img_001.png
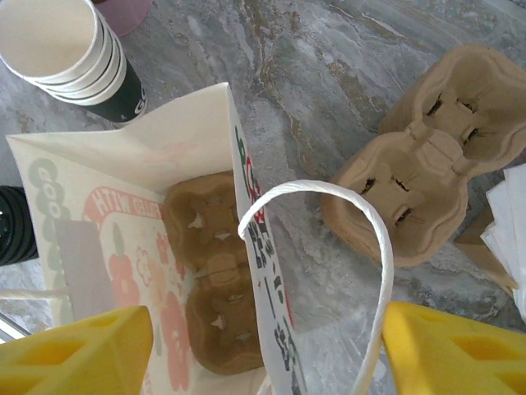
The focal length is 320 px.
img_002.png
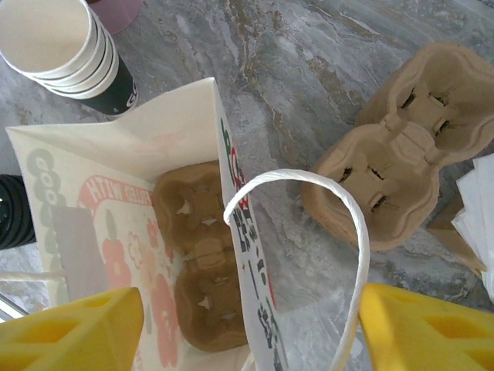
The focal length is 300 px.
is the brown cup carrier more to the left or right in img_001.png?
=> right
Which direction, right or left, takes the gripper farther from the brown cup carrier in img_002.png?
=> left
